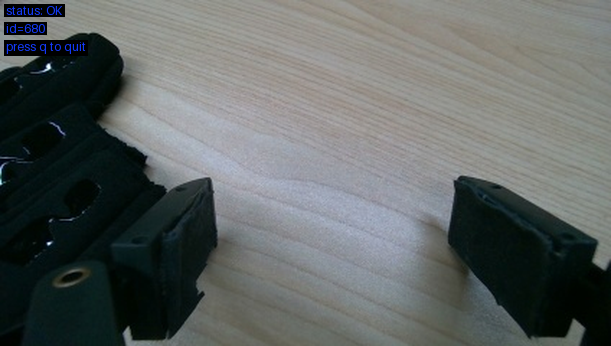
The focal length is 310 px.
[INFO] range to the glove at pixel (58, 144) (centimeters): 10.4
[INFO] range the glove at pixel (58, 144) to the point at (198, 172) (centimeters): 4.5
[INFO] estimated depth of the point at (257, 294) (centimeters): 9.6
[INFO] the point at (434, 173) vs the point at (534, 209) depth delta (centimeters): 4.8
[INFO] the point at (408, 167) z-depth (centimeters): 11.8
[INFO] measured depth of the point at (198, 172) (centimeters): 11.6
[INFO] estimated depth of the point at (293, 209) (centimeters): 10.9
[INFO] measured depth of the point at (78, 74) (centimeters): 11.9
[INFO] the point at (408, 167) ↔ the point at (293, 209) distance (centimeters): 4.6
